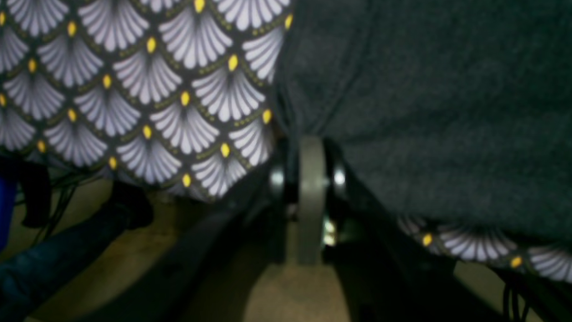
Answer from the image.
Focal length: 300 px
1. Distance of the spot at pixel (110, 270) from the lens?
Depth: 1102 millimetres.
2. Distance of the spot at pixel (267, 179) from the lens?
Depth: 96 millimetres.
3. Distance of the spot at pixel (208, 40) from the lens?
Depth: 133 millimetres.
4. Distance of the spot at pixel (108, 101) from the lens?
Depth: 148 millimetres.
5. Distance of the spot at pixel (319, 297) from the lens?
Depth: 1028 millimetres.
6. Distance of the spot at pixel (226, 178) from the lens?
Depth: 145 millimetres.
